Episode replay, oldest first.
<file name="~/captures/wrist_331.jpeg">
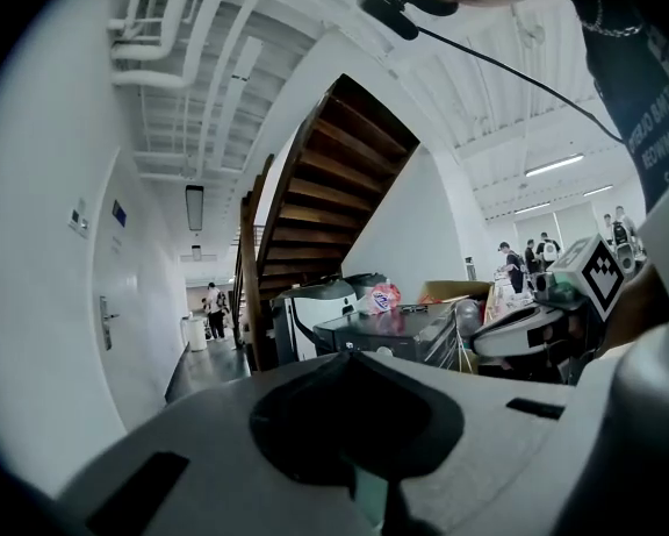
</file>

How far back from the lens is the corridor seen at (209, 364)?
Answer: ~2.51 meters
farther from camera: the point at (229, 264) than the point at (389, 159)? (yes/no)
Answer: yes
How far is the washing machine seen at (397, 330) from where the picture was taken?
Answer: ~0.60 meters
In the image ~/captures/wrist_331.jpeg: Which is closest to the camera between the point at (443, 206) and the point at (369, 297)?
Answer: the point at (369, 297)
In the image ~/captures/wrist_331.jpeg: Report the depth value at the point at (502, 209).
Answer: ~3.32 meters
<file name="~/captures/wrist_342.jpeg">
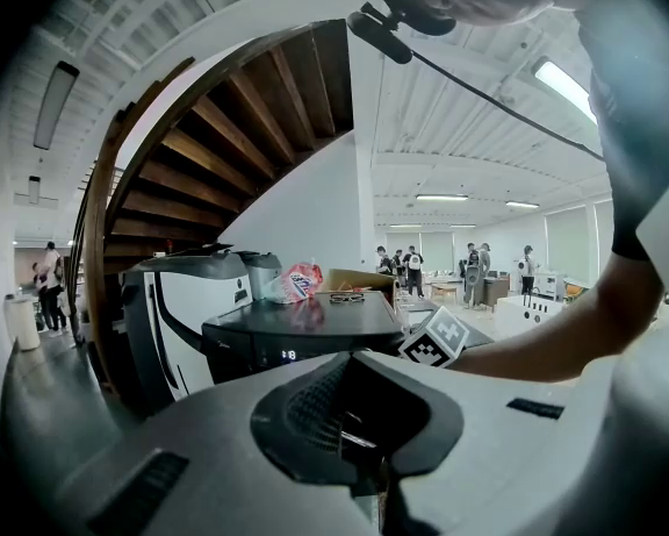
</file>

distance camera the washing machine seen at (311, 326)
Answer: ~0.47 meters
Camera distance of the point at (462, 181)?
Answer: ~2.85 meters
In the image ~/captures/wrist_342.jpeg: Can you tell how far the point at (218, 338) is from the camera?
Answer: ~0.45 meters
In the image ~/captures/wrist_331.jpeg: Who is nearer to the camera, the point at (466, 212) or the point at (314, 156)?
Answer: the point at (314, 156)
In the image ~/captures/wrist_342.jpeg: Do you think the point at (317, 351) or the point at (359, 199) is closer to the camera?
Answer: the point at (317, 351)
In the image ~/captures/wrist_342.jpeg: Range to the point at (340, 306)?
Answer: ~0.66 meters
